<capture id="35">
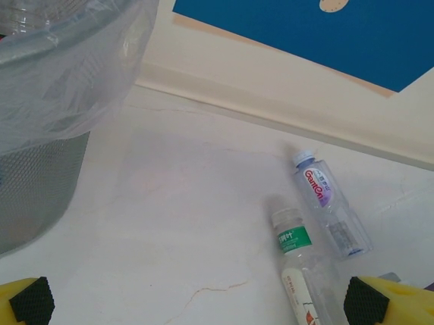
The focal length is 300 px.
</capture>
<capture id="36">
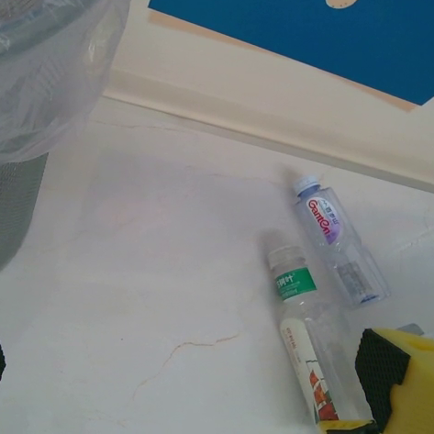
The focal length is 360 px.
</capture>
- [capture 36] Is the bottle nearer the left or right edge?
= right
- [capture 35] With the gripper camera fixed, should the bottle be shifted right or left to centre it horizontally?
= left
